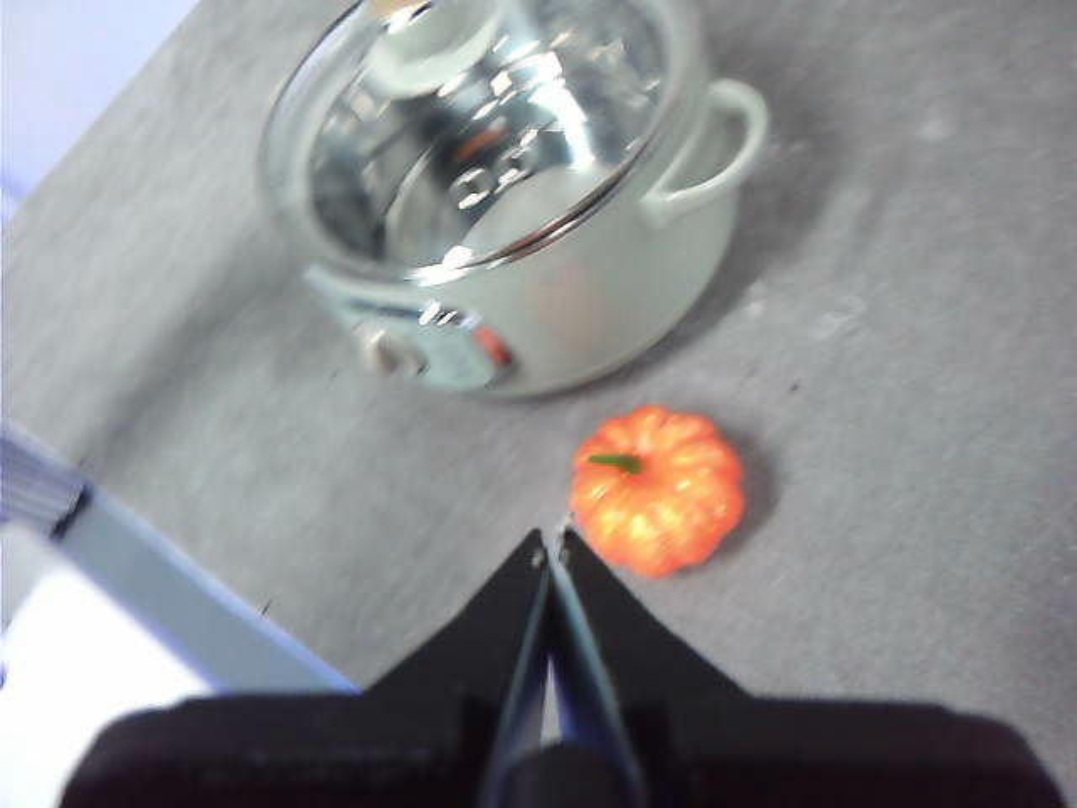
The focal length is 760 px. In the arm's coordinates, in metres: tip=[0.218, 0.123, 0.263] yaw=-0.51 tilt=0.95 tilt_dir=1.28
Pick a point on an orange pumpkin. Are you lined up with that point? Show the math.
Orange pumpkin: pixel (657, 487)
Spot straight below the gripper: (708, 744)
Gap right in the image ≈ -0.007 m
Gap up in the image ≈ 0.103 m
Image right, in the arm's axes = (cos(yaw), sin(yaw)) = (cos(-0.51), sin(-0.51)) = (0.873, -0.488)
Image up, in the arm's axes = (-sin(yaw), cos(yaw)) = (0.488, 0.873)
Move = gap right × image right + gap up × image up = -0.007 × (0.873, -0.488) + 0.103 × (0.488, 0.873) = (0.044, 0.093) m
Target = tip + move = (0.218, 0.123) + (0.044, 0.093) = (0.262, 0.216) m
Distance to move = √(0.044² + 0.093²) = 0.103 m
Lined up (within 0.02 m)? 0.103 ≥ 0.02, so no
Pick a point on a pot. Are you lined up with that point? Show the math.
Pot: pixel (502, 177)
Spot straight below the gripper: (708, 744)
Gap right in the image ≈ -0.103 m
Gap up in the image ≈ 0.357 m
Image right, in the arm's axes = (cos(yaw), sin(yaw)) = (cos(-0.51), sin(-0.51)) = (0.873, -0.488)
Image up, in the arm's axes = (-sin(yaw), cos(yaw)) = (0.488, 0.873)
Move = gap right × image right + gap up × image up = -0.103 × (0.873, -0.488) + 0.357 × (0.488, 0.873) = (0.084, 0.362) m
Target = tip + move = (0.218, 0.123) + (0.084, 0.362) = (0.302, 0.485) m
Distance to move = √(0.084² + 0.362²) = 0.372 m
Lined up (within 0.02 m)? 0.372 ≥ 0.02, so no
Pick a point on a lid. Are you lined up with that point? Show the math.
Lid: pixel (443, 133)
Spot straight below the gripper: (708, 744)
Gap right in the image ≈ -0.132 m
Gap up in the image ≈ 0.369 m
Image right, in the arm's axes = (cos(yaw), sin(yaw)) = (cos(-0.51), sin(-0.51)) = (0.873, -0.488)
Image up, in the arm's axes = (-sin(yaw), cos(yaw)) = (0.488, 0.873)
Move = gap right × image right + gap up × image up = -0.132 × (0.873, -0.488) + 0.369 × (0.488, 0.873) = (0.065, 0.387) m
Target = tip + move = (0.218, 0.123) + (0.065, 0.387) = (0.283, 0.510) m
Distance to move = √(0.065² + 0.387²) = 0.392 m
Lined up (within 0.02 m)? 0.392 ≥ 0.02, so no
